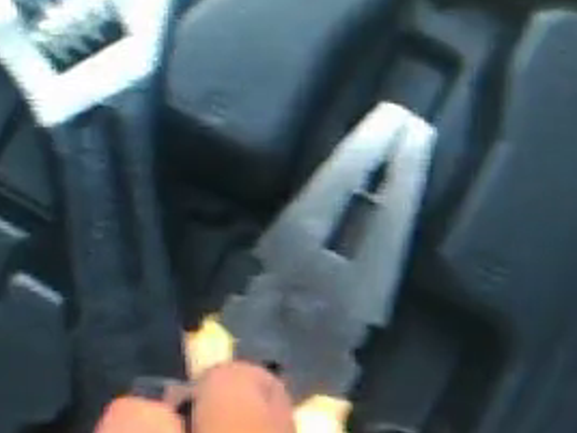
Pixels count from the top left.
How far does the spot at pixel (522, 61) lie from the point of view of this shot, in inches? Around 7.1in.
Compute the depth of the spot at pixel (216, 91) in camera coordinates. Use inches. Around 7.3in.
How far away from the viewer does the spot at pixel (388, 39) sit, in inches? Around 7.4in.
